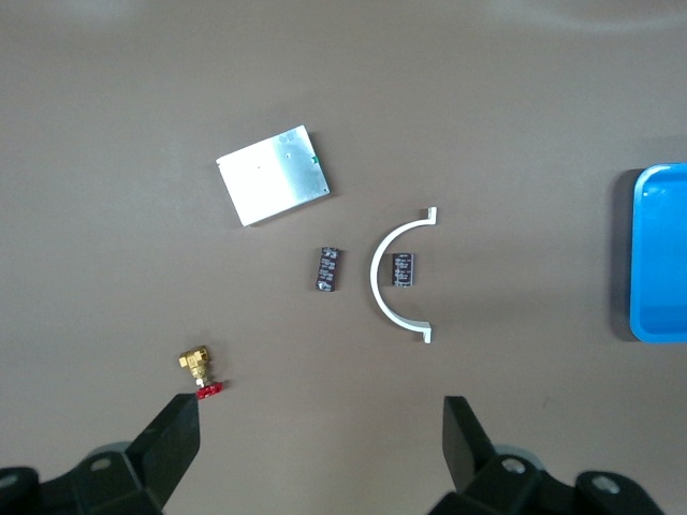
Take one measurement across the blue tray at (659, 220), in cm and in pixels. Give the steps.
True span ~ 26.1 cm
Opposite edges: (658, 164), (658, 342)
Span in pixels = 342 - 164 = 178 px
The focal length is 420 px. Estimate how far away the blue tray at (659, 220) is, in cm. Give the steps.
Distance from the camera = focal length * true span / span in pixels = 420 * 26.1 / 178 = 61.6 cm
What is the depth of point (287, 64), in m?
0.594
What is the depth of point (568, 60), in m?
0.601
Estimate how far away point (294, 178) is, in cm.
57.4
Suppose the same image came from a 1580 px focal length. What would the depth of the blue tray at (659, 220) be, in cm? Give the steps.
Distance from the camera = focal length * true span / span in pixels = 1580 * 26.1 / 178 = 231.7 cm
